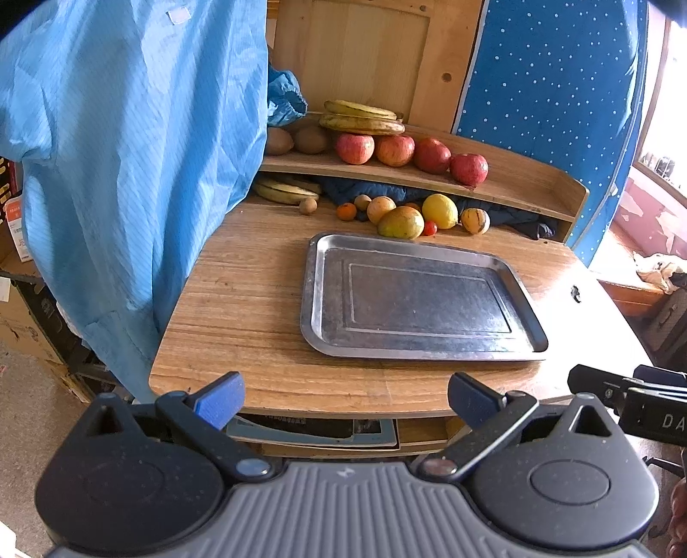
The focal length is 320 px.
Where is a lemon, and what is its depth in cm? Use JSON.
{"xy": [440, 210], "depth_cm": 49.1}
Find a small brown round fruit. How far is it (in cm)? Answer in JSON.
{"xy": [306, 208], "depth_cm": 48.5}
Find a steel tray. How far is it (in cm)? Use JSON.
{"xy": [378, 297], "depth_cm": 37.3}
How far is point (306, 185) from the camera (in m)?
0.522
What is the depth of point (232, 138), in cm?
40.7
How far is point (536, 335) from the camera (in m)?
0.352
